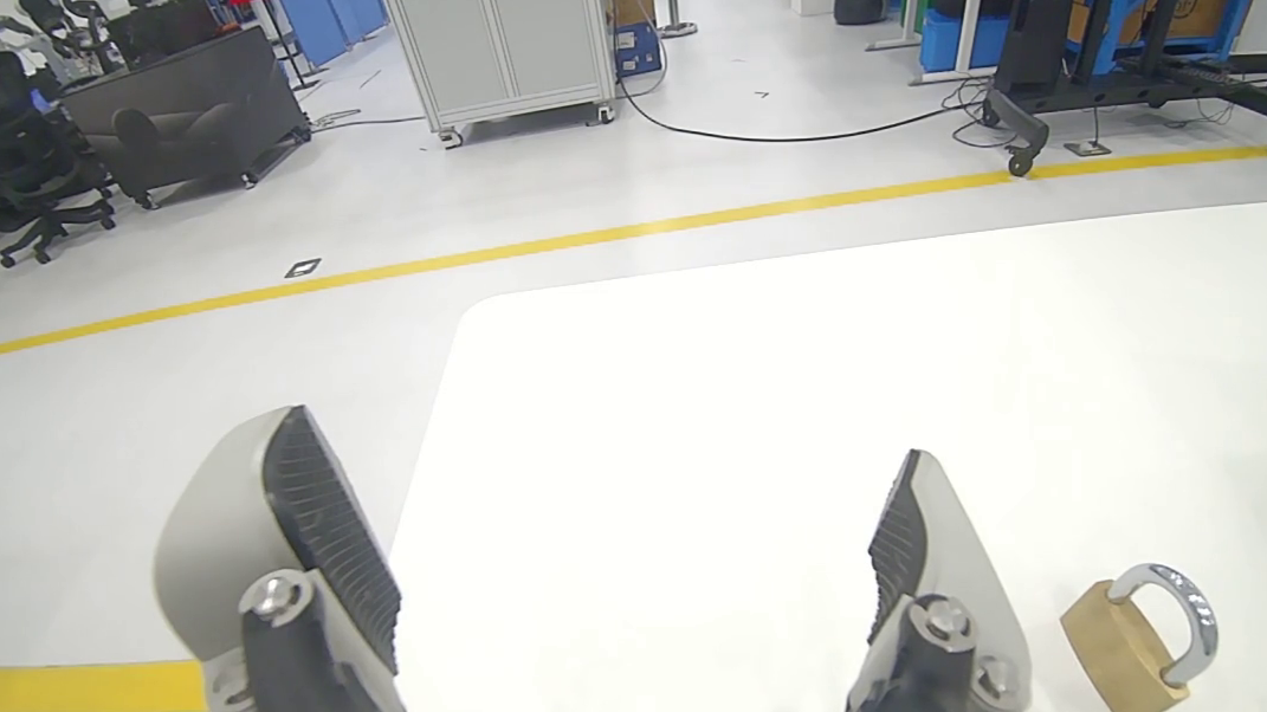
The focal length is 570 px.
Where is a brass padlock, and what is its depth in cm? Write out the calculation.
Location: (1120, 649)
Edges: (1112, 581), (1184, 698)
Size in the image = sqrt((1184 - 1112)^2 + (698 - 581)^2) = 137 px
Real size: about 4.6 cm
Distance = focal length * real size / size in the image = 570 * 4.6 / 137 = 19.1 cm
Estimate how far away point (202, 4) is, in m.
2.822
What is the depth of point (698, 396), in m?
0.359
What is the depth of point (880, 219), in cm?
174.2
